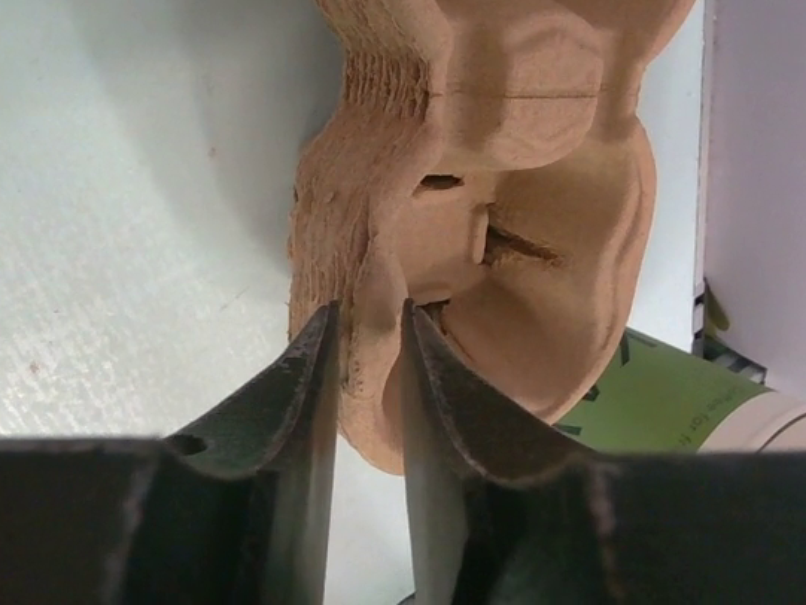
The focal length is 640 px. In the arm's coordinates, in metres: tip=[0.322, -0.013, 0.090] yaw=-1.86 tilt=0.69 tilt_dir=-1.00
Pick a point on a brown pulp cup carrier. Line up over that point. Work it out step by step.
Brown pulp cup carrier: pixel (516, 85)
Spot straight below the gripper: (369, 320)
Error right in the picture ≈ 0.039 m
Error up in the picture ≈ 0.051 m
Picture right, in the arm's axes = (cos(yaw), sin(yaw)) = (cos(-1.86), sin(-1.86)) = (-0.285, -0.958)
Picture up, in the arm's axes = (-sin(yaw), cos(yaw)) = (0.958, -0.285)
Move = error right · picture right + error up · picture up = 0.039 · (-0.285, -0.958) + 0.051 · (0.958, -0.285) = (0.038, -0.052) m
Goal = tip + move = (0.322, -0.013) + (0.038, -0.052) = (0.360, -0.065) m
Length of the move = √(0.038² + (-0.052)²) = 0.064 m
Lined up before the move (within 0.02 m)? 0.064 ≥ 0.02, so no
